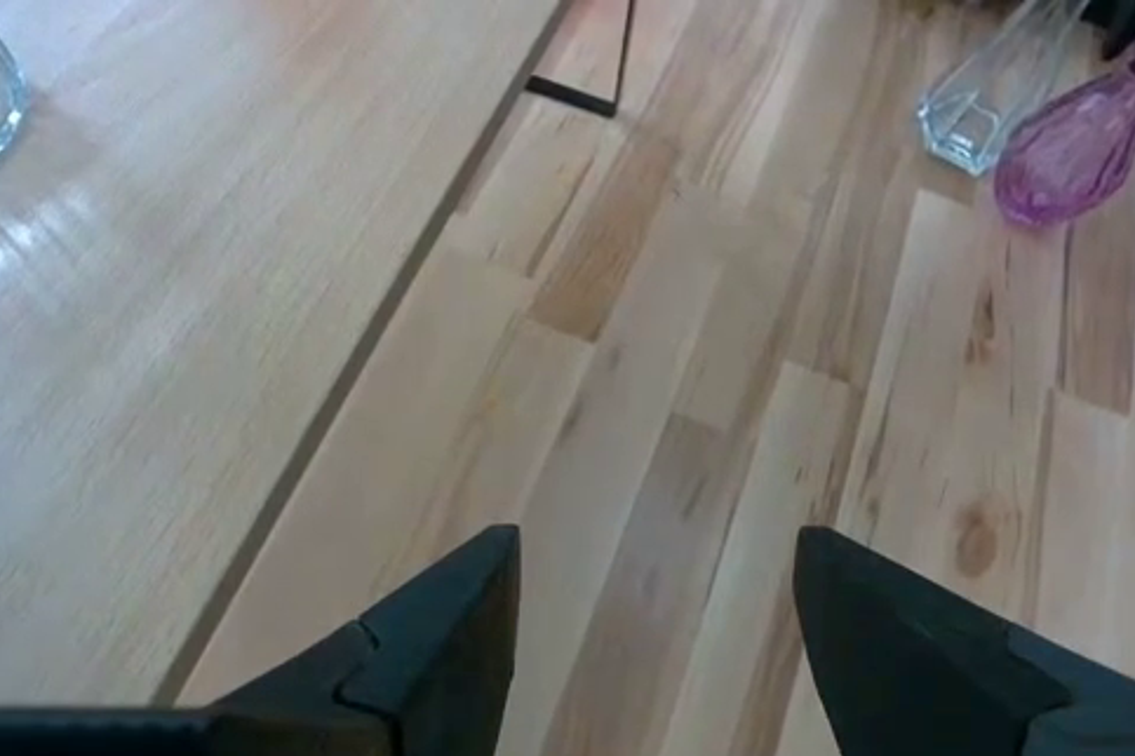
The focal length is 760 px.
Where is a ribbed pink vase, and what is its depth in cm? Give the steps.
Location: (1072, 149)
Edge pixels: (1082, 87), (1134, 160)
Size in pixels = √((1134 − 1082)² + (160 − 87)²) = 90 px
Real size ≈ 4.7 cm
Depth = focal length × real size / size in pixels = 760 × 4.7 / 90 = 39.7 cm
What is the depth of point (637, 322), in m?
0.379
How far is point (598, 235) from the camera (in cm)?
39.9
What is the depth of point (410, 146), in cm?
22.3
